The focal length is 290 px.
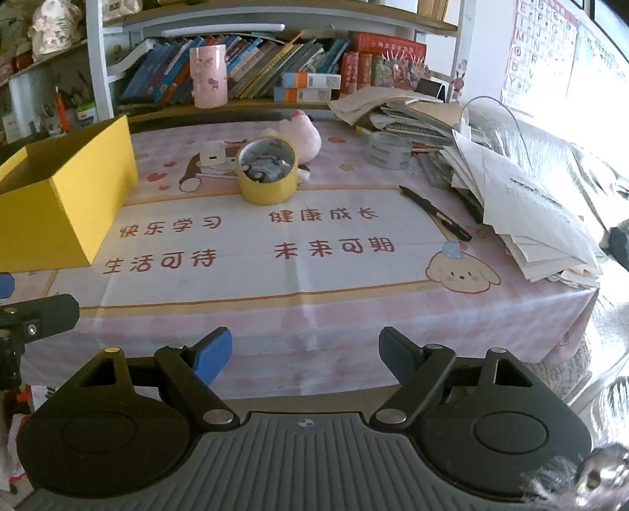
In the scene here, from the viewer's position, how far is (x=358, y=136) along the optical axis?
0.61 meters

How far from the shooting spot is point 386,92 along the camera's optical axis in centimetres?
57.1

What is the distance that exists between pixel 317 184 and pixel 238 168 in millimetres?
126

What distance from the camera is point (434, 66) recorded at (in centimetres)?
78.3

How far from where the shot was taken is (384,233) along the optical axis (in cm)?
35.0

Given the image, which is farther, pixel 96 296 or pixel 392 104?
pixel 392 104

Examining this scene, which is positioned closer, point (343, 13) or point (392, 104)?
point (392, 104)

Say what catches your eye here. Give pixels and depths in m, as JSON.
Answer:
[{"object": "yellow tape roll", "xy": [267, 175], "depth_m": 0.355}, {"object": "black pen", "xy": [434, 213], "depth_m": 0.385}, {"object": "small white block", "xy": [212, 154], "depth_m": 0.457}, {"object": "printed pink mat", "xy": [275, 275], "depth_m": 0.288}, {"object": "bookshelf", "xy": [256, 71], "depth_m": 0.650}, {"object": "pink plush toy", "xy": [301, 136], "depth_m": 0.422}]

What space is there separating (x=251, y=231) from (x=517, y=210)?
0.37 metres

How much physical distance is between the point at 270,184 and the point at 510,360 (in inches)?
12.51

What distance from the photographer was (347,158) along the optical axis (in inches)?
20.02

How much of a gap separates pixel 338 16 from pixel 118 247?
0.86 m

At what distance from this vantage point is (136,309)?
244mm

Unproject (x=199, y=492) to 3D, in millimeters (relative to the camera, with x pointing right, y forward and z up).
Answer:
(-17, 35, -38)

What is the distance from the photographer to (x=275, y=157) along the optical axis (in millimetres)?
378

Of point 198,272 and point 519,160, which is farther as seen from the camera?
point 519,160

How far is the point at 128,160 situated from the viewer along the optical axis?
380mm

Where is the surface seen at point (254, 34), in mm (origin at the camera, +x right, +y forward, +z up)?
(-129, 581, 585)
